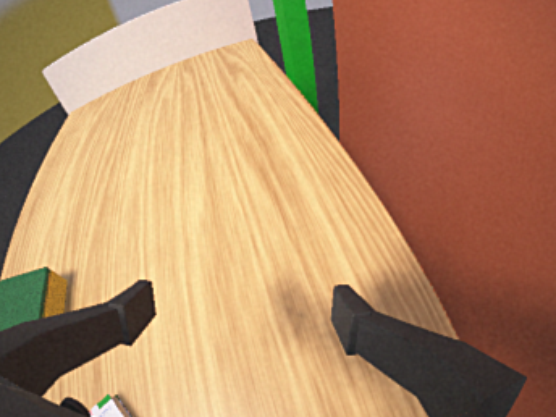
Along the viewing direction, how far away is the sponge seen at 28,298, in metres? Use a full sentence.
Measured from the camera, the sponge seen at 28,298 is 0.187m away.

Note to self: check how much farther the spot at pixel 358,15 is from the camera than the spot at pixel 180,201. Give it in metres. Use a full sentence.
The additional distance from the camera to the spot at pixel 358,15, beyond the spot at pixel 180,201, is 0.212m.

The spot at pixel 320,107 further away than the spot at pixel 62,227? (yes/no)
yes

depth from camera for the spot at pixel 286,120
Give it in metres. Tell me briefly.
The spot at pixel 286,120 is at a depth of 0.338m.

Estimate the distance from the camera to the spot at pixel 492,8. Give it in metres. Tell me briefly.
The spot at pixel 492,8 is at a depth of 0.196m.

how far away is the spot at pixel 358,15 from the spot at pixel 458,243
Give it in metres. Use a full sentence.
The vector from the spot at pixel 458,243 to the spot at pixel 358,15 has a length of 0.539m.

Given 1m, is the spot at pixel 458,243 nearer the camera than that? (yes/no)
yes

